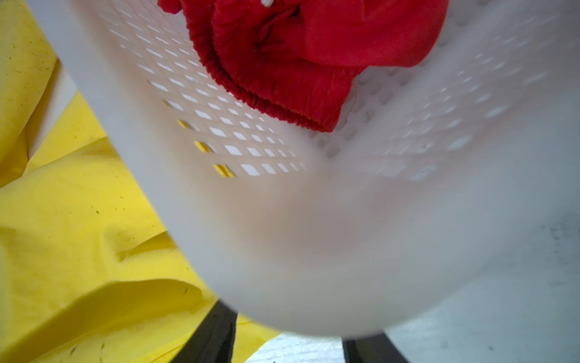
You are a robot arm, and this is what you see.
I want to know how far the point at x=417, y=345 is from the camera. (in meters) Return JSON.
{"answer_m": 0.12}
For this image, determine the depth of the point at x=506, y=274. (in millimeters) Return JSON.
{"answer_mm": 115}
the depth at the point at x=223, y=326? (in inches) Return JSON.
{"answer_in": 3}
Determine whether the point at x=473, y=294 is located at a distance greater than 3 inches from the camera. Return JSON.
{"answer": true}
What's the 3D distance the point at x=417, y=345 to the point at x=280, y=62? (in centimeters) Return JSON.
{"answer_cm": 17}
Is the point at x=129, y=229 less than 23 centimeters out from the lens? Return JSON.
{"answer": true}
